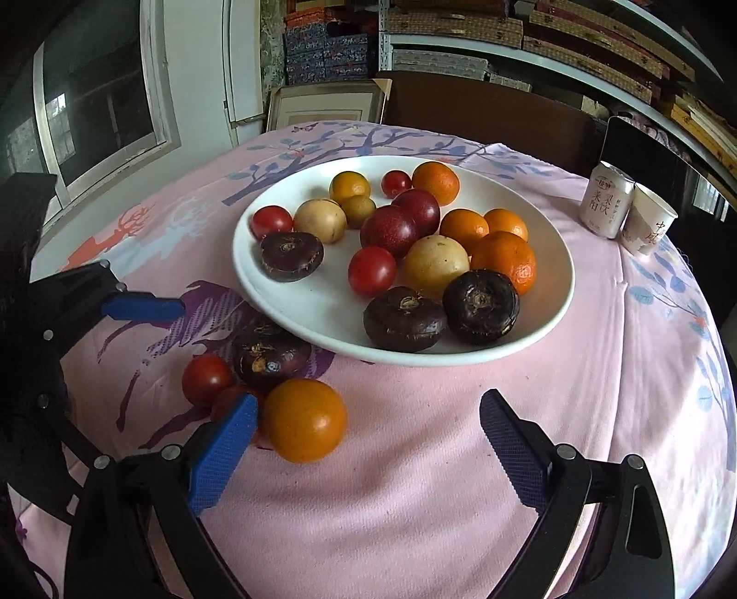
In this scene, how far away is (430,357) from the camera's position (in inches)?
4.56

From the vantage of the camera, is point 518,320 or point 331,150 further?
point 331,150

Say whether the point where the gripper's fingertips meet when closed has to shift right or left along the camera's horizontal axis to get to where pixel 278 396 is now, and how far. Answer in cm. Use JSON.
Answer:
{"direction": "left", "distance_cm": 4.0}

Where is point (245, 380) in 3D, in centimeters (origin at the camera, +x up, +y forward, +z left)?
(-3.3, 12.9, 6.3)

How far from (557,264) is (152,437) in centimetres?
29.4

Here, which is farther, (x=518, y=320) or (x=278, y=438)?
(x=518, y=320)

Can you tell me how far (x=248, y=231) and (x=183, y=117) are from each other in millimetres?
1287

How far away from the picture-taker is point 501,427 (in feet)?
0.293

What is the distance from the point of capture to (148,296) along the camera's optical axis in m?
0.140

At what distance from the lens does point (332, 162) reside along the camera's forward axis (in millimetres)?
267

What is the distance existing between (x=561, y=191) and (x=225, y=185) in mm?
499

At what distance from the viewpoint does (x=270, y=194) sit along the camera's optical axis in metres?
0.225

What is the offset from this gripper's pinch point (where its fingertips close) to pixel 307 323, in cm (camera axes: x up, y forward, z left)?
(3.1, 2.7, 3.7)

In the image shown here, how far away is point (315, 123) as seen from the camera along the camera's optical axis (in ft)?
1.801

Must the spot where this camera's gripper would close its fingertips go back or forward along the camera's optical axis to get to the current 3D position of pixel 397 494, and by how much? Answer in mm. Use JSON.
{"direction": "back", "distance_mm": 19}

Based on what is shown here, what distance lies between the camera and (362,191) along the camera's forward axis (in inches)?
9.08

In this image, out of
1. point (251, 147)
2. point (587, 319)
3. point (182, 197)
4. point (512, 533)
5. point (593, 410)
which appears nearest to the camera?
point (512, 533)

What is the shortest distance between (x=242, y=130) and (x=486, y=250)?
1.525 m

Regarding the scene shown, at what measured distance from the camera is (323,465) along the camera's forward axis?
12.0cm

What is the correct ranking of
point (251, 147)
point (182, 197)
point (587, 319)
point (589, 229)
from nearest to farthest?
point (587, 319), point (589, 229), point (182, 197), point (251, 147)

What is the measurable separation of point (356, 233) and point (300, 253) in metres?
0.067

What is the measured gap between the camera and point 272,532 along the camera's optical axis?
0.095 meters

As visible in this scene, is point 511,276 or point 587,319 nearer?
point 511,276

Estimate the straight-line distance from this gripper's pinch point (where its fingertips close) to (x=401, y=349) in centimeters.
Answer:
2.5

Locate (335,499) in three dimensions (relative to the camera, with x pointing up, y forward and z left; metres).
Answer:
(-0.084, 0.108, 0.016)

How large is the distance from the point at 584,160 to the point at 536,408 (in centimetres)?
108.8

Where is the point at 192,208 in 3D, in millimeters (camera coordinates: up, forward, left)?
(132, 288, 223)
